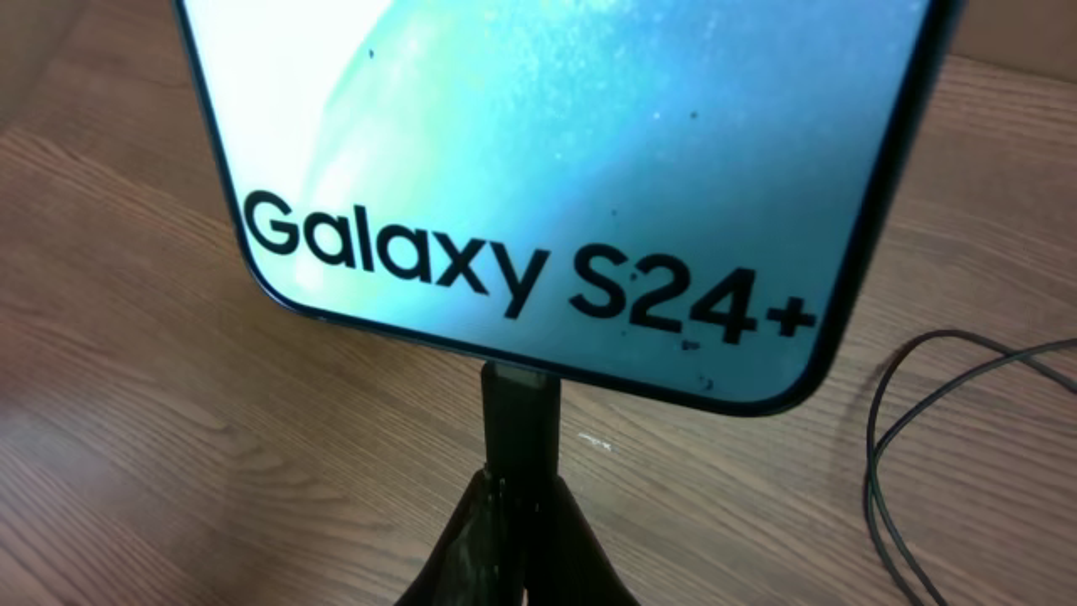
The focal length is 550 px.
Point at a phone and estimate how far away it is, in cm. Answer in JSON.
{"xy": [559, 186], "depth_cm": 5.6}
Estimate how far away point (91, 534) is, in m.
0.49
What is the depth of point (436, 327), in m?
0.07
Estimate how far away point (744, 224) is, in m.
0.05
